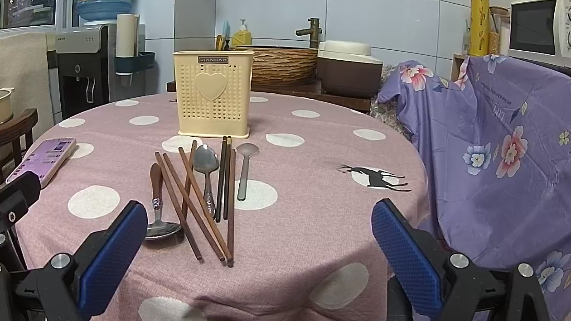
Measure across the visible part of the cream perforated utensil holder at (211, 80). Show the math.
True size ≈ 13.2 cm
Edge pixels: (176, 93), (249, 94)
Apparent size = sqrt((249 - 176)^2 + (94 - 93)^2) = 73 px
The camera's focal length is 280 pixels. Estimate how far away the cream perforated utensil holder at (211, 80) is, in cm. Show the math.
Distance = focal length * true size / apparent size = 280 * 13.2 / 73 = 50.6 cm
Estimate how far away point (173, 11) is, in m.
1.077
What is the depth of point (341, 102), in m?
0.919
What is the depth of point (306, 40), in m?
1.354
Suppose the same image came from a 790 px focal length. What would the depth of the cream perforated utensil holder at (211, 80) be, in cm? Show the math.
Distance = focal length * true size / apparent size = 790 * 13.2 / 73 = 142.8 cm
